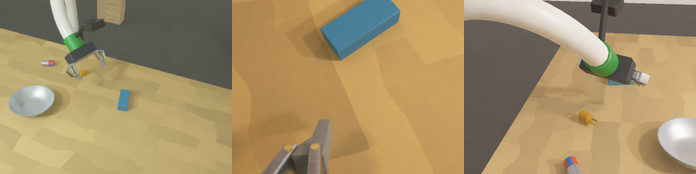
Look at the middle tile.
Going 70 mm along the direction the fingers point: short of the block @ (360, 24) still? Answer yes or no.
yes
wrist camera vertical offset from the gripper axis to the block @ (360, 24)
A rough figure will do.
up 30 mm
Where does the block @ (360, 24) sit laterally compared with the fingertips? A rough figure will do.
left 34 mm
